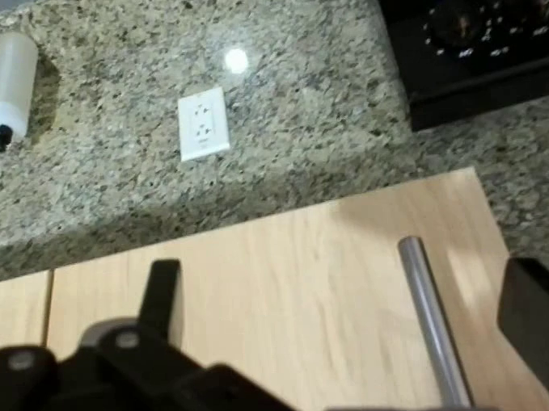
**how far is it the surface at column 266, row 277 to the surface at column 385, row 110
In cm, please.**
51.2 cm.

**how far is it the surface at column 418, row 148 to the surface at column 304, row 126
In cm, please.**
15.4 cm.

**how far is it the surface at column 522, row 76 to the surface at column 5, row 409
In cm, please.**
67.5 cm.

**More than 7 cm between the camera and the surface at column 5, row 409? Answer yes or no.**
Yes.

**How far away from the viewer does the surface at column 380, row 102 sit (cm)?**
79.4 cm.

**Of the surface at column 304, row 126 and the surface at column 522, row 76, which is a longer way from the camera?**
The surface at column 304, row 126.

